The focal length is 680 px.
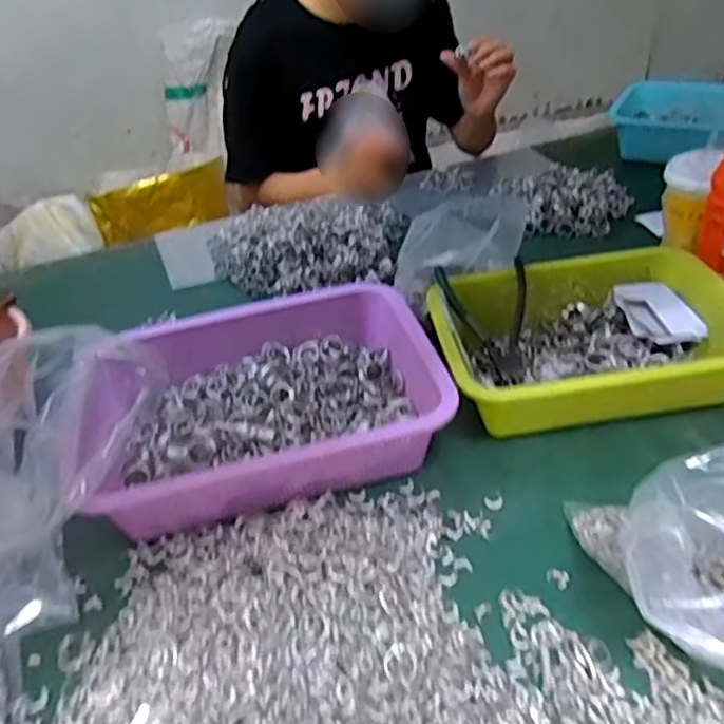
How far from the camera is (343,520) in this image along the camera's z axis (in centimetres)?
52.0

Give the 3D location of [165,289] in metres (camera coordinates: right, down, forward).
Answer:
(-0.249, -0.091, 0.857)

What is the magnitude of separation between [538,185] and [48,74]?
128.8 centimetres

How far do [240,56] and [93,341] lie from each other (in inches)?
27.58

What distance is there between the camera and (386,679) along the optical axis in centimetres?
41.1

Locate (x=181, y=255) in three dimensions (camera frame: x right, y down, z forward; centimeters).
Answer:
(-24.8, -14.5, 93.0)

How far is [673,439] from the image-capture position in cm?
57.2

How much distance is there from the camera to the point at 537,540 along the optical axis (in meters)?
0.499

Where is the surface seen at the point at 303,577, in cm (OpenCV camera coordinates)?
(-4.2, 15.3, 48.1)

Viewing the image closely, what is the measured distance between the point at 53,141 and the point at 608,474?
1.665 meters

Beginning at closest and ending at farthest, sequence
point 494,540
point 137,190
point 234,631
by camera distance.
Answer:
point 234,631
point 494,540
point 137,190

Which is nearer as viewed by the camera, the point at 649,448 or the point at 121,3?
the point at 649,448

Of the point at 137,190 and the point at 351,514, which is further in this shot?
the point at 137,190

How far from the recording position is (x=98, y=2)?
1.508 meters

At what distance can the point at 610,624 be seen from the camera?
441 millimetres

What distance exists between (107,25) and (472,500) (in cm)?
148.9

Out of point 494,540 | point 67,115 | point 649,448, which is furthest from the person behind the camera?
point 67,115

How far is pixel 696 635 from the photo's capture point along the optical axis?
363 millimetres

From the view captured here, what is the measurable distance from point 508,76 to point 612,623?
72.7 centimetres

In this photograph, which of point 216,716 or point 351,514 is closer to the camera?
point 216,716

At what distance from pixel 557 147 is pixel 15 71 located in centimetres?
129.4

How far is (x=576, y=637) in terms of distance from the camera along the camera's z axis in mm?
428

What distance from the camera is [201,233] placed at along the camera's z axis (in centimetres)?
96.5
